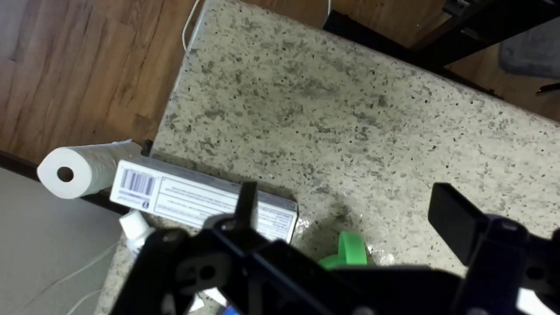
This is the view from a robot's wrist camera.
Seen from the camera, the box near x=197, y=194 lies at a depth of 24.2 cm.
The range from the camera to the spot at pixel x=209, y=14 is 25.2 cm.
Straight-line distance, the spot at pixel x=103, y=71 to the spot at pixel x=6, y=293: 70.0 cm.
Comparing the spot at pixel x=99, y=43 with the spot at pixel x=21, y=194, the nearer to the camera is the spot at pixel x=21, y=194.
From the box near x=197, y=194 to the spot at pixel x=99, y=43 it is 103.8 cm.
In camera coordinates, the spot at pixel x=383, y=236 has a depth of 27.1 cm.
